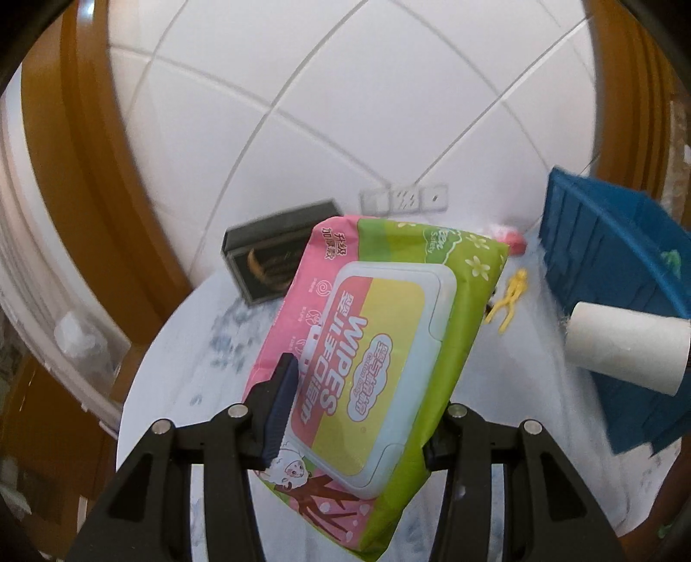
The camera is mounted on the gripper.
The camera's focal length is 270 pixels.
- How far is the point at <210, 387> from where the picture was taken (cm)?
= 48.8
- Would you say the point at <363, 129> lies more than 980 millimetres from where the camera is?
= Nope.
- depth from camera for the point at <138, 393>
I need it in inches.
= 18.9
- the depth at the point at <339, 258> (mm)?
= 135
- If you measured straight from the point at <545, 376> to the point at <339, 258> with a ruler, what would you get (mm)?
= 503
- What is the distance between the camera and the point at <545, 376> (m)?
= 0.390
